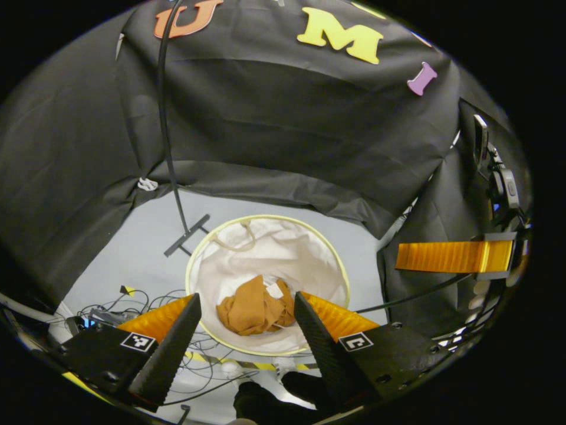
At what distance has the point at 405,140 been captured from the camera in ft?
2.320

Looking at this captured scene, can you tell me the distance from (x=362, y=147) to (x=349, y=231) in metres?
0.581

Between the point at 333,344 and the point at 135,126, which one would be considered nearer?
the point at 333,344

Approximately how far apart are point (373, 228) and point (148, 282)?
1.332 m

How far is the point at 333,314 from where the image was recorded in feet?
0.363

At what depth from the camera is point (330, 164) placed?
905mm

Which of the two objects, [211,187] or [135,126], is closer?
[135,126]

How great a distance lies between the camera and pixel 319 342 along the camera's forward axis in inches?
3.51

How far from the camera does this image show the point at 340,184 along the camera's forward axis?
1.013 metres

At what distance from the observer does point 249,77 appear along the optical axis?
0.534m

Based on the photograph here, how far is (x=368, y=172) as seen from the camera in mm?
916

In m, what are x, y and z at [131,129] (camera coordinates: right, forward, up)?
(-0.758, 0.657, 0.505)

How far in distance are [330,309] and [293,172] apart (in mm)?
901

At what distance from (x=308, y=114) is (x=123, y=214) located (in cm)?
120.5

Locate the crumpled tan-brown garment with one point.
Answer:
(254, 310)

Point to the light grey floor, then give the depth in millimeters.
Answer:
[139,254], 778 millimeters

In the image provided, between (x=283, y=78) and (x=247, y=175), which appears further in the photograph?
(x=247, y=175)

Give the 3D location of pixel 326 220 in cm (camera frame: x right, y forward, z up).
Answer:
(27.0, 114.9, -5.4)

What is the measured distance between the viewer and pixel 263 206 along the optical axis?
3.655ft
